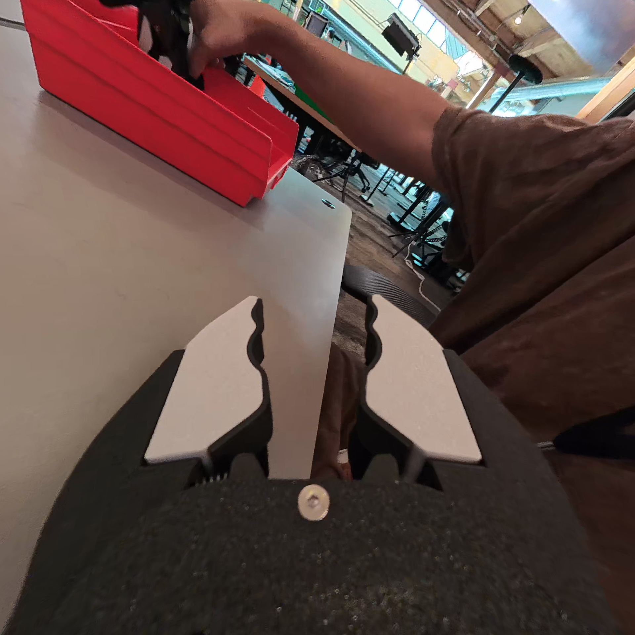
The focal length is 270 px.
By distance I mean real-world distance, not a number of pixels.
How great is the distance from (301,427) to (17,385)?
0.169m

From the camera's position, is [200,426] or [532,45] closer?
[200,426]

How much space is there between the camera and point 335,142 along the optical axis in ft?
5.497

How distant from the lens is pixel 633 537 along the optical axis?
166mm

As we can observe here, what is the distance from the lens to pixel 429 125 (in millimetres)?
366

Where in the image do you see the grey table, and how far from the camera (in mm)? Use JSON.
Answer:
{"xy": [103, 275], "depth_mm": 207}

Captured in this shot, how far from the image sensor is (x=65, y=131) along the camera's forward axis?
294 mm

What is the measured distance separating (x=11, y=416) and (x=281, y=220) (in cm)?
37.5

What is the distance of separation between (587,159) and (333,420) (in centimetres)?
38.3

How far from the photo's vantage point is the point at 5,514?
0.369 ft

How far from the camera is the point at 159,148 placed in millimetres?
347

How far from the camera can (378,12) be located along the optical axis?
4648 mm

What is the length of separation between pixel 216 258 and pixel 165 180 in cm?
14.0

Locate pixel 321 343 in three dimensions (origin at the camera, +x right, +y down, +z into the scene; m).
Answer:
(0.005, 0.028, 0.286)

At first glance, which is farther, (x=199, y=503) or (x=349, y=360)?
(x=349, y=360)

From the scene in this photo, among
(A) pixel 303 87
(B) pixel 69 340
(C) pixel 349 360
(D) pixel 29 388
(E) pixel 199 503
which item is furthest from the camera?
(A) pixel 303 87

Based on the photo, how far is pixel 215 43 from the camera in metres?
0.363

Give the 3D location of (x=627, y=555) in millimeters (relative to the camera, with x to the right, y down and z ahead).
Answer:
(191, 147, 164)
